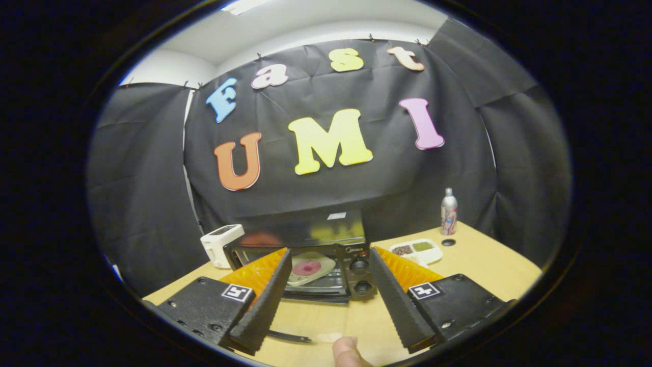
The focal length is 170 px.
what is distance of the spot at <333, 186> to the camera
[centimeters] 72.6cm
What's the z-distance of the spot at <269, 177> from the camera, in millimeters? 738mm
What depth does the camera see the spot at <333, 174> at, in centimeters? 72.6cm
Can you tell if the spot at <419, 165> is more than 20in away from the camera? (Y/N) Y
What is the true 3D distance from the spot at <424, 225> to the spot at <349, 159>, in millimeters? 511mm
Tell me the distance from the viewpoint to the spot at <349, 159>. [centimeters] 71.9cm
